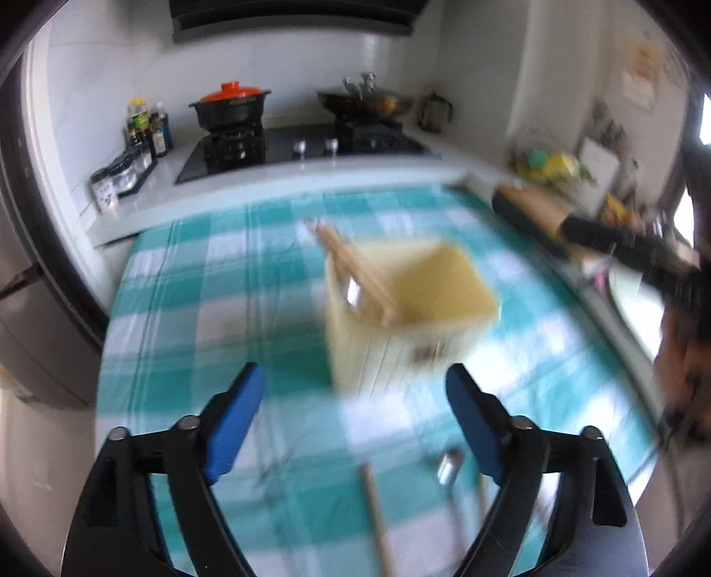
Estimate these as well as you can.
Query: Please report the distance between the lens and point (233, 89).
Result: The depth is 56 centimetres.
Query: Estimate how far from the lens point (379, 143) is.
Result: Depth: 76 centimetres.
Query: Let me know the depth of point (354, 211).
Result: I'd say 57 centimetres.
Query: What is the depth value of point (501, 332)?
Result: About 38 centimetres from the camera.
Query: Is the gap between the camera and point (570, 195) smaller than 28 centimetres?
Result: No
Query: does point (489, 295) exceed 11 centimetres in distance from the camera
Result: Yes
